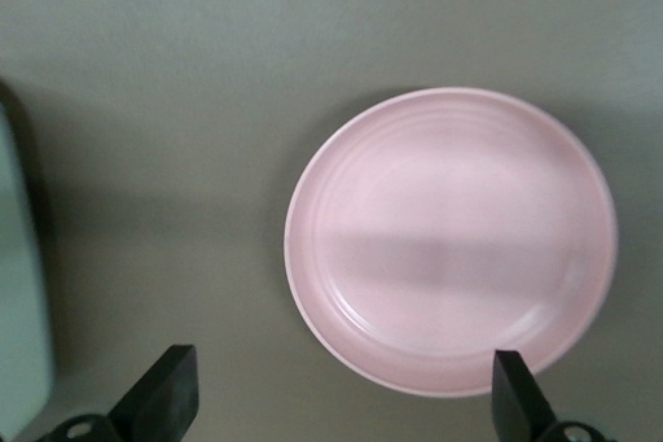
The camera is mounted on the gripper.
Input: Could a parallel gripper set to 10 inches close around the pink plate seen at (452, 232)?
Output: Yes.
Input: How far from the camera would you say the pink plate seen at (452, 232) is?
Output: 31.9 centimetres.
